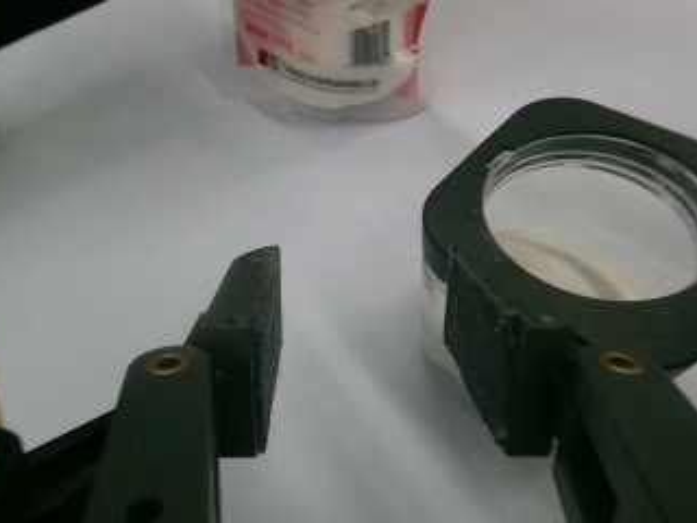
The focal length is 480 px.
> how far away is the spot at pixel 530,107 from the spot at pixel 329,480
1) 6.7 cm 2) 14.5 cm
2
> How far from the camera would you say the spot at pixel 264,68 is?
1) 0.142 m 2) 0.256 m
2
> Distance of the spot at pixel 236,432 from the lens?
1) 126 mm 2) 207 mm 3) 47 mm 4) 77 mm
4
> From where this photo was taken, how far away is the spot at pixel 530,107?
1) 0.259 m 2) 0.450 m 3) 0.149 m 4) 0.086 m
3
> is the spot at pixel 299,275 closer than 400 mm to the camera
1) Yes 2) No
1
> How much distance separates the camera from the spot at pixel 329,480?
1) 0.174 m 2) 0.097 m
1
